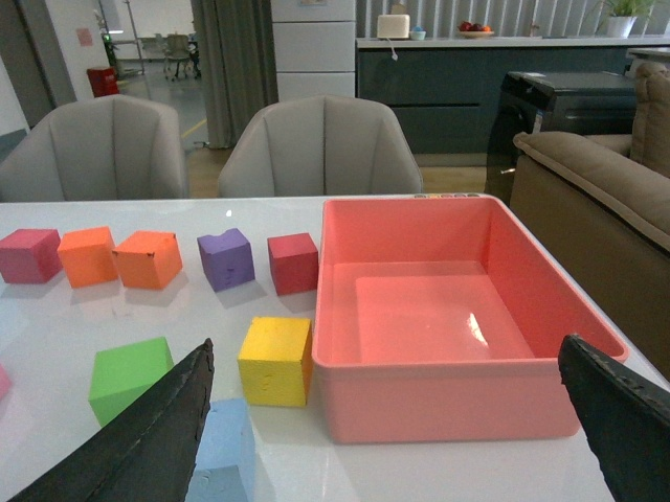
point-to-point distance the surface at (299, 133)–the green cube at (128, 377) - 81 cm.
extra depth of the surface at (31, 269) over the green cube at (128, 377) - 23 cm.
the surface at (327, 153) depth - 107 cm.
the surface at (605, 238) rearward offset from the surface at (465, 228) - 60 cm.
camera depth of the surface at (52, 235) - 61 cm.
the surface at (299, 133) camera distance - 105 cm.
